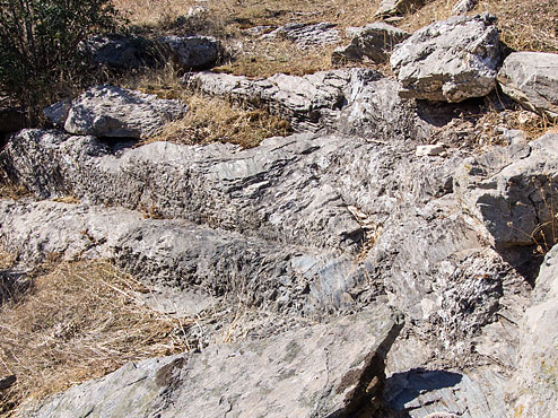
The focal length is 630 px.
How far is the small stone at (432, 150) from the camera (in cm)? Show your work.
Endpoints: (415, 150), (446, 149)
Physical size ≈ 23.2 cm
Size in the image = sqrt((446 - 415)^2 + (150 - 149)^2) = 31 px
Distance = focal length * physical size / size in the image = 630 * 23.2 / 31 = 471.5 cm
